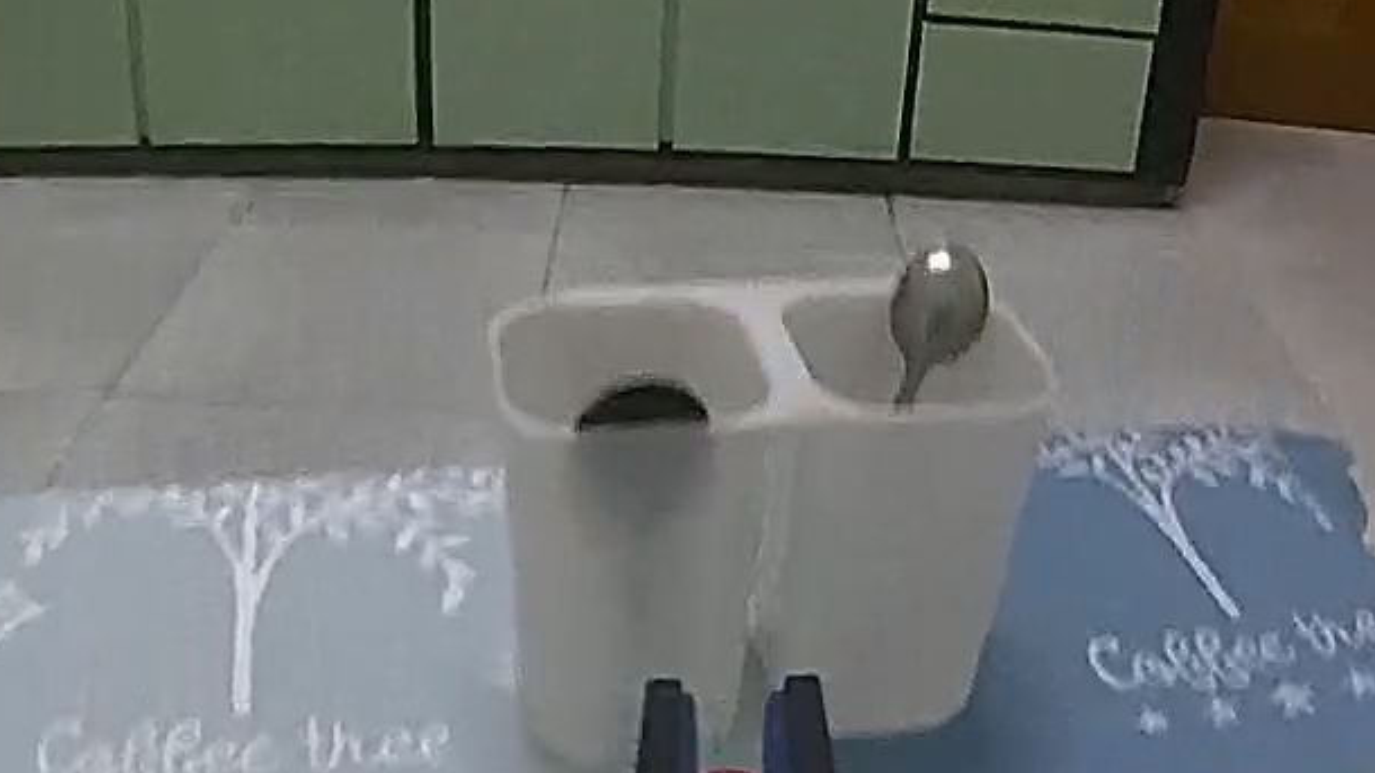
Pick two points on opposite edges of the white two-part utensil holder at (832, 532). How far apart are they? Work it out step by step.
Physical size ≈ 14.0 cm
Opposite edges: (511, 532), (1021, 494)
Size in the image = √((1021 − 511)² + (532 − 494)²) = 511 px
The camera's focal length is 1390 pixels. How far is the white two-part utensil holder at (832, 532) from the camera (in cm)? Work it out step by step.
Distance = focal length × physical size ÷ size in the image = 1390 × 14.0 ÷ 511 = 38.1 cm
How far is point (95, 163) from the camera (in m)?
2.07
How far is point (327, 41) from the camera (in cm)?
199.1
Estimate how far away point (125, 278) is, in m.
1.76
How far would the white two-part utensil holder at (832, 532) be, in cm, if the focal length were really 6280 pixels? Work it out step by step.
Distance = focal length × physical size ÷ size in the image = 6280 × 14.0 ÷ 511 = 172.1 cm
